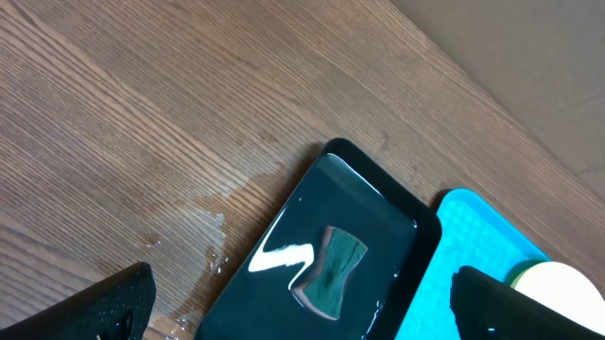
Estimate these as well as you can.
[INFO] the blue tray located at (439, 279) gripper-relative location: Right: 18.1 cm, down: 23.6 cm, forward: 23.2 cm
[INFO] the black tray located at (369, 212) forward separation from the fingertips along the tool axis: 25.8 cm
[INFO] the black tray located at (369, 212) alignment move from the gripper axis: Right: 8.4 cm, down: 14.7 cm
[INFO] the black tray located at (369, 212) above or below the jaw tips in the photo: Above
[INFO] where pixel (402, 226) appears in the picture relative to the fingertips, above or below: Above
